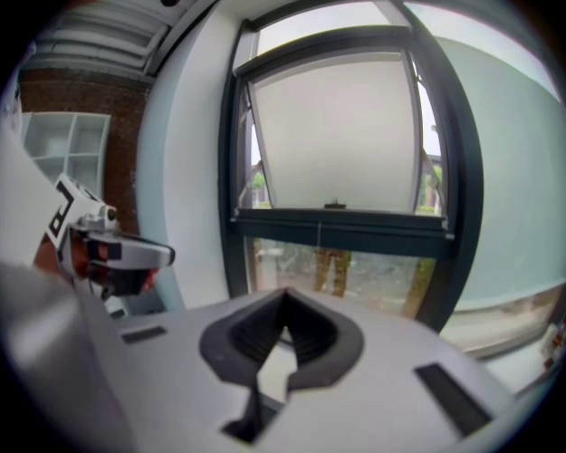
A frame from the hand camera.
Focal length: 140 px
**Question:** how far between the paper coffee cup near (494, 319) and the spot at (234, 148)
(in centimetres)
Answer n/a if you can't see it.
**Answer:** n/a

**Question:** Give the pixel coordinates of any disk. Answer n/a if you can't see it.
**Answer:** n/a

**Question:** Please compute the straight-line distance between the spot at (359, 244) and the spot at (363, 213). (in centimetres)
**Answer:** 9.7 centimetres

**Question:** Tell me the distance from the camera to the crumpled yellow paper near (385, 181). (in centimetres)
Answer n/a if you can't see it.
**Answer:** n/a

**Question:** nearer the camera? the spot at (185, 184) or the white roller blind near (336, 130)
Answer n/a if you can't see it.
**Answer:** The spot at (185, 184)

